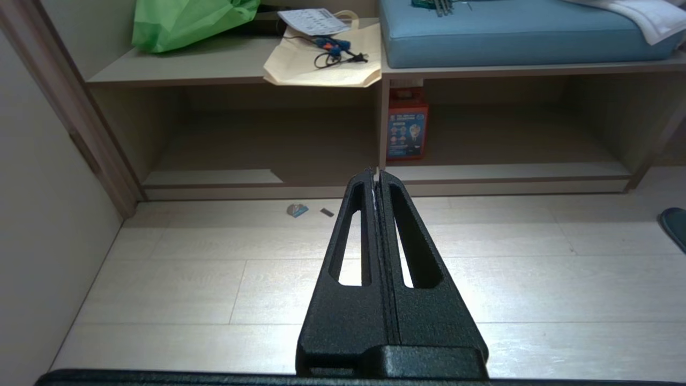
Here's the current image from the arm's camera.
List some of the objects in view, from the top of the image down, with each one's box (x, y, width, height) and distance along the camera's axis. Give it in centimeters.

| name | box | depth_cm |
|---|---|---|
| blue cushion | [380, 0, 302, 68] | 84.4 |
| wooden shelf unit | [41, 0, 645, 200] | 142.0 |
| white paper sheet | [278, 8, 73, 28] | 110.8 |
| beige tote bag | [264, 11, 117, 76] | 91.0 |
| black cable | [284, 35, 84, 34] | 93.1 |
| red box | [386, 87, 42, 74] | 106.7 |

